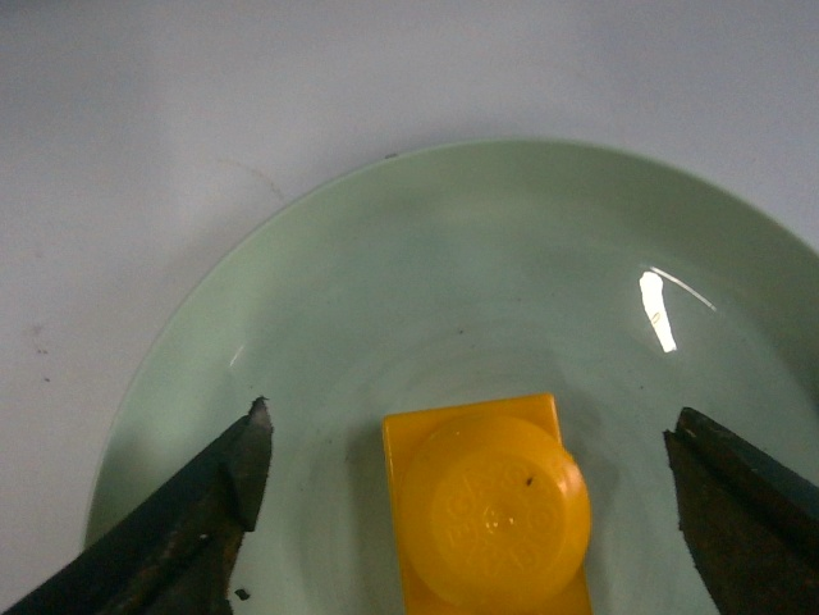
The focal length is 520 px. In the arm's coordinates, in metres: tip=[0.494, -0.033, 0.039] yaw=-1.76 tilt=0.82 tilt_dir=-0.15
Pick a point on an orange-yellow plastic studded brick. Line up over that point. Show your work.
Orange-yellow plastic studded brick: pixel (489, 511)
Going straight down, the gripper lands at: (466, 434)
Error right in the picture ~ 0.002 m
Error up in the picture ~ -0.013 m
Picture right, in the arm's axes = (cos(yaw), sin(yaw)) = (cos(-1.76), sin(-1.76)) = (-0.188, -0.982)
Picture up, in the arm's axes = (-sin(yaw), cos(yaw)) = (0.982, -0.188)
Move = error right * picture right + error up * picture up = 0.002 * (-0.188, -0.982) + (-0.013) * (0.982, -0.188) = (-0.013, 0.000) m
Goal = tip + move = (0.494, -0.033) + (-0.013, 0.000) = (0.481, -0.033) m
Distance to move = sqrt((-0.013)**2 + 0.000**2) = 0.013 m
Lined up already (within 0.02 m)? 0.013 < 0.02, so yes
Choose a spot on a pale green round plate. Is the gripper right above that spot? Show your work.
Pale green round plate: pixel (512, 283)
Going straight down, the gripper lands at: (466, 434)
Error right in the picture ~ 0.014 m
Error up in the picture ~ 0.038 m
Picture right, in the arm's axes = (cos(yaw), sin(yaw)) = (cos(-1.76), sin(-1.76)) = (-0.188, -0.982)
Picture up, in the arm's axes = (-sin(yaw), cos(yaw)) = (0.982, -0.188)
Move = error right * picture right + error up * picture up = 0.014 * (-0.188, -0.982) + 0.038 * (0.982, -0.188) = (0.035, -0.021) m
Goal = tip + move = (0.494, -0.033) + (0.035, -0.021) = (0.529, -0.054) m
Distance to move = sqrt(0.035**2 + (-0.021)**2) = 0.041 m
Lined up (within 0.02 m)? 0.041 >= 0.02, so no
